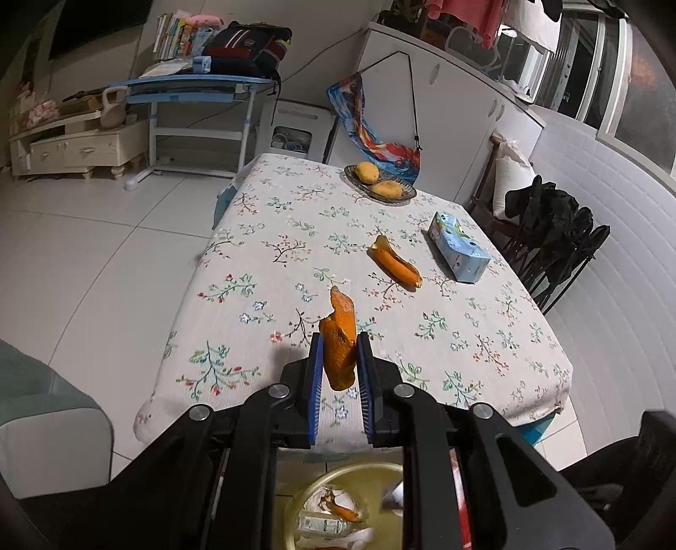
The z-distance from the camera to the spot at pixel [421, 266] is 33.3 centimeters.
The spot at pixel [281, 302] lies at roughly 22.1 centimeters from the camera.
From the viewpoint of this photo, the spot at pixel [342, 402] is 16.6 centimeters away.
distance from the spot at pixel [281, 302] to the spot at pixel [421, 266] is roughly 19.9 centimeters
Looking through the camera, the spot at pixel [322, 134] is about 114.9 centimeters away.
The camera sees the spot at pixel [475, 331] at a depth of 26.5 centimeters.
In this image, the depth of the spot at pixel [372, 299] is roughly 25.9 centimeters.
